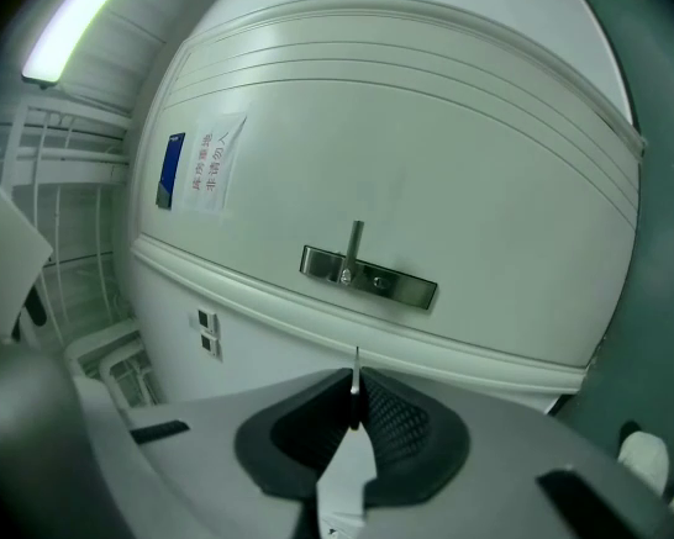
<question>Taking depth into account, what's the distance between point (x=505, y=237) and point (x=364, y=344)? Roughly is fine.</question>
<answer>approx. 43 cm</answer>
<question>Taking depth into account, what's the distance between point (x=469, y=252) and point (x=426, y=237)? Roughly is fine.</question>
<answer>approx. 11 cm</answer>
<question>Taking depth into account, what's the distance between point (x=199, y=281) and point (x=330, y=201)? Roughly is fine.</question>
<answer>approx. 50 cm</answer>
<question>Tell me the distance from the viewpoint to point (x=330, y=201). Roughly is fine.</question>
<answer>approx. 42 cm</answer>
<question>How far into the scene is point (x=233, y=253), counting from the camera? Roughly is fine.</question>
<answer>approx. 52 cm</answer>
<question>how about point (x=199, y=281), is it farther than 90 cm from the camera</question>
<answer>no</answer>
